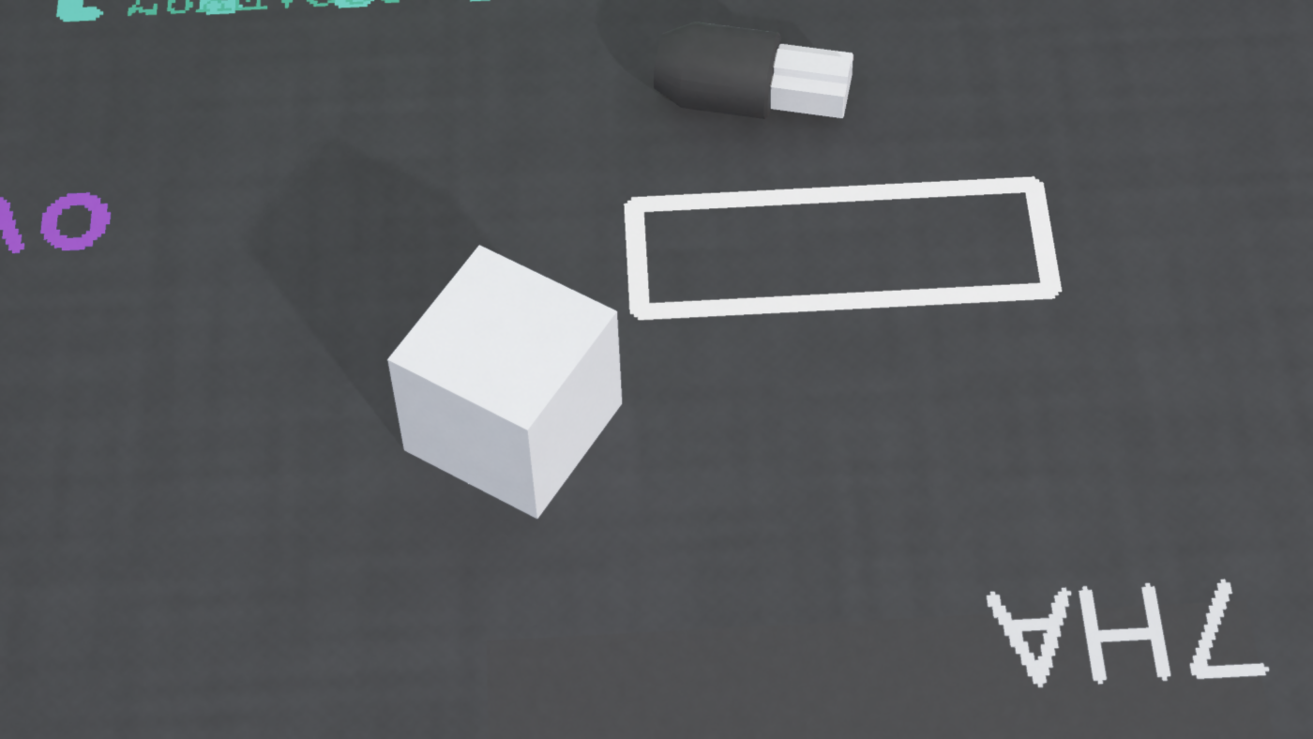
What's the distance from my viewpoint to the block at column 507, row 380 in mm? around 459 mm
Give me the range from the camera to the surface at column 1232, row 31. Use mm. around 541 mm
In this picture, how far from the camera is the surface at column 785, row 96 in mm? around 523 mm
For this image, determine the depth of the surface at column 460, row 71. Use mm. around 539 mm
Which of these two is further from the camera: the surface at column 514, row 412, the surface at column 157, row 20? the surface at column 157, row 20
